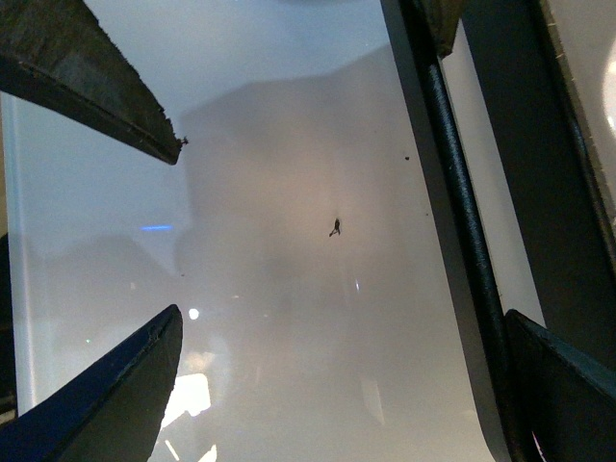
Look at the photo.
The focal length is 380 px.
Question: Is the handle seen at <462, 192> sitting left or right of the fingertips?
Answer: The side of the gripper that the handle seen at <462, 192> is on is the right.

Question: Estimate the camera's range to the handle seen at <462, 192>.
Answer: In camera coordinates, the handle seen at <462, 192> has a depth of 9.1 cm.

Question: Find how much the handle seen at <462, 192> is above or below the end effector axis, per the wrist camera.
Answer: The vertical component of the handle seen at <462, 192>'s offset from the gripper axis, in the wrist image, is 3.3 cm up.

